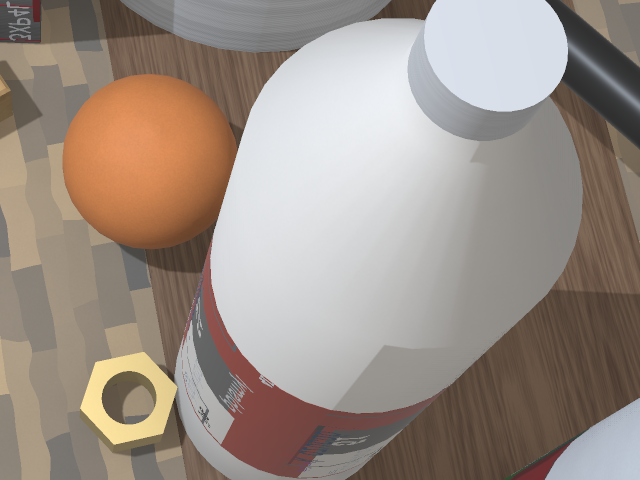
> Which one's further back, the ball seen at (x=149, y=161) or the bottle seen at (x=378, y=235)?
ball
> How far does the camera sit from the nut seen at (x=138, y=374)? In centimeters, please. Roughly is fine.
58
> What's the distance from my viewpoint to the spot at (x=232, y=197)? In centimeters, please. Roughly is fine.
39
> Who is nearer to the camera, the spot at (x=454, y=432) or the spot at (x=223, y=233)?
spot at (x=223, y=233)
> depth from camera for the spot at (x=329, y=422)
In centimeters, please. Roughly is fine.
46
